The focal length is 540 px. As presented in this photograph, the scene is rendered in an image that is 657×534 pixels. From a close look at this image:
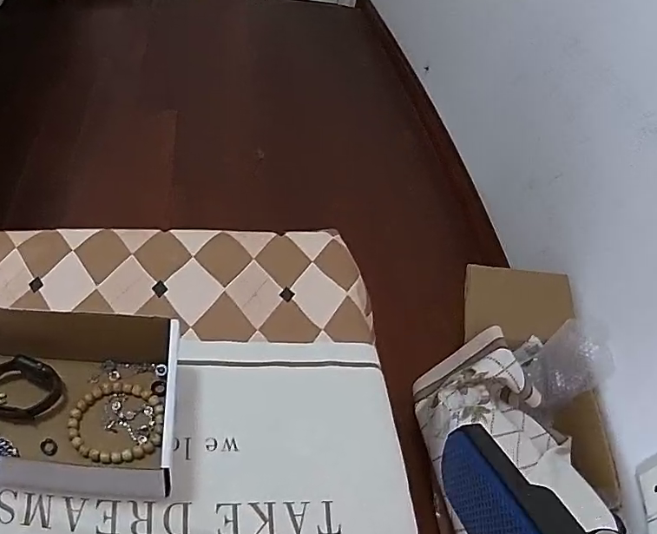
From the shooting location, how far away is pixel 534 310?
2.853 feet

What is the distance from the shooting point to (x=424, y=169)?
146.0cm

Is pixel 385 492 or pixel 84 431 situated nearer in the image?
pixel 84 431

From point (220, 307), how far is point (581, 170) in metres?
0.76

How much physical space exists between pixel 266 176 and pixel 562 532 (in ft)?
4.11

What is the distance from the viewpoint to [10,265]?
0.45m

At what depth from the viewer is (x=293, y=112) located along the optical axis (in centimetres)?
149.7

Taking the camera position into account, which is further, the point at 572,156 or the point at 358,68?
the point at 358,68

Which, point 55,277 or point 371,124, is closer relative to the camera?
point 55,277

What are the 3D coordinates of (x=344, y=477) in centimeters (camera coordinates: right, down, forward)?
(1.8, 16.7, 40.8)

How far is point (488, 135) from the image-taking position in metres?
1.25

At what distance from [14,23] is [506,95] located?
1680 millimetres

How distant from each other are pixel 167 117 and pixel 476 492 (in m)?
1.41

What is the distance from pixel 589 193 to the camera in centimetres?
89.6

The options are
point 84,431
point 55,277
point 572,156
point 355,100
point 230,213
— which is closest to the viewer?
point 84,431

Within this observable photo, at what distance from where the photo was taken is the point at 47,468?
0.30 metres

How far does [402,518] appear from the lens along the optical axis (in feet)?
1.30

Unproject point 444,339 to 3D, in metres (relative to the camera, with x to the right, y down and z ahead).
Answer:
(0.248, 0.150, 1.104)

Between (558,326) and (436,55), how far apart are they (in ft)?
3.15

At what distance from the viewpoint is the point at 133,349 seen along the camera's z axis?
40.5cm

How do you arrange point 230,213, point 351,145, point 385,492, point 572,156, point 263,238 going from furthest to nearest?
point 351,145
point 230,213
point 572,156
point 263,238
point 385,492

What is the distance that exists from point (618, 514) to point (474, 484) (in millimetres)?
835

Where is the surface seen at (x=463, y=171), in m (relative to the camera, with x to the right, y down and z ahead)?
(0.363, -0.247, 1.371)
